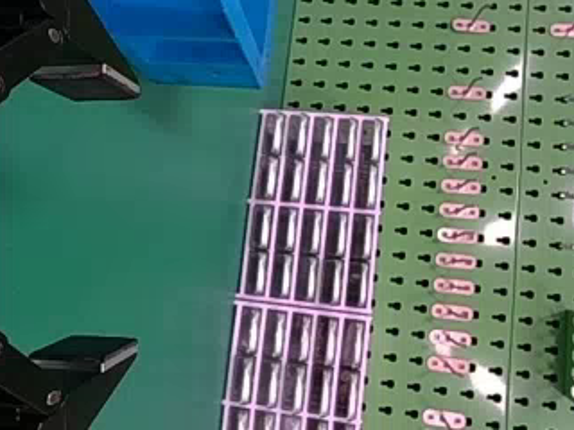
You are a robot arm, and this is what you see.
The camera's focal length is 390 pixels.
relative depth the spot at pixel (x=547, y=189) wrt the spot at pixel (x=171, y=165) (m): 0.307
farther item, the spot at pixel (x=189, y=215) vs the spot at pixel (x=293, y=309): spot at pixel (x=293, y=309)
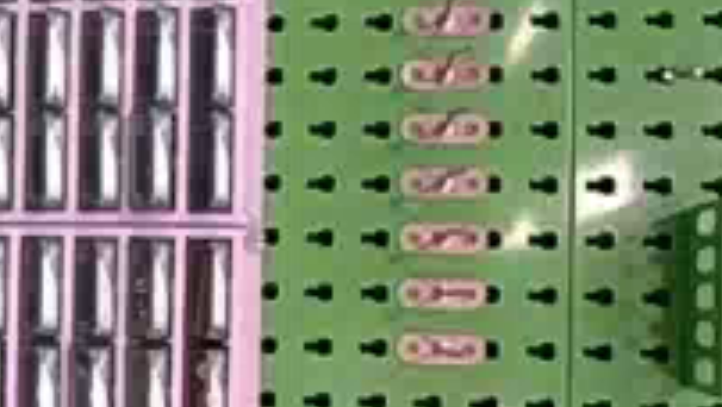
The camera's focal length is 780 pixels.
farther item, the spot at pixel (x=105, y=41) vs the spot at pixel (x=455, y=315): spot at pixel (x=455, y=315)
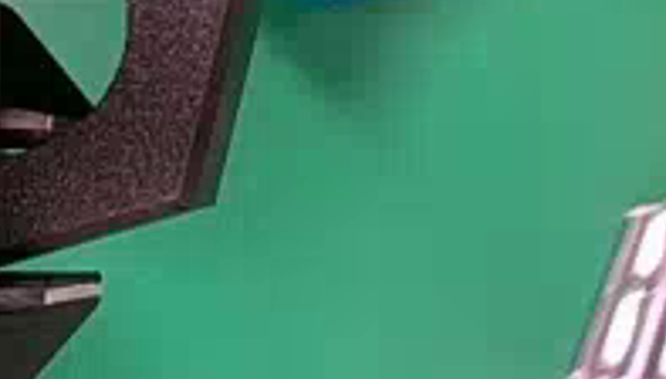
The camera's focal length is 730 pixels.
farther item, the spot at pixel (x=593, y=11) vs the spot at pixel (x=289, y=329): spot at pixel (x=593, y=11)
